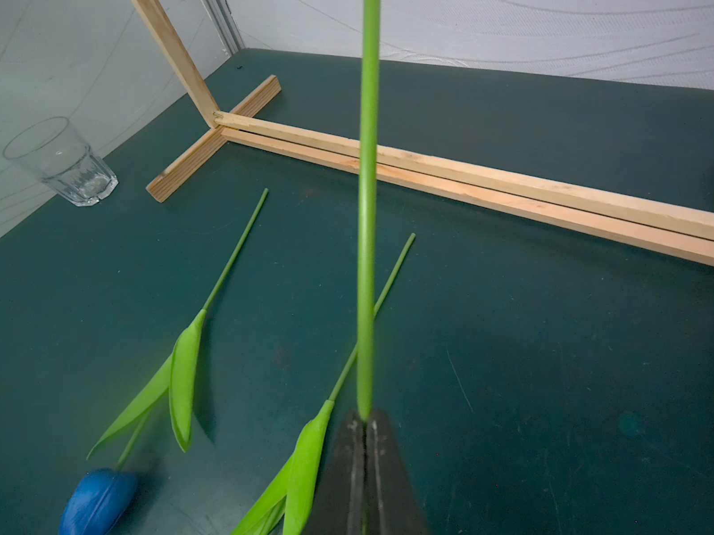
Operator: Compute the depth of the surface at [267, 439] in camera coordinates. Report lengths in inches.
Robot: 9.0 inches from the camera.
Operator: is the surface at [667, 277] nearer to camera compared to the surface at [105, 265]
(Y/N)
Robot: Y.
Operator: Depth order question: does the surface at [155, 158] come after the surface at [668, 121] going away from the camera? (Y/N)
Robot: Y.
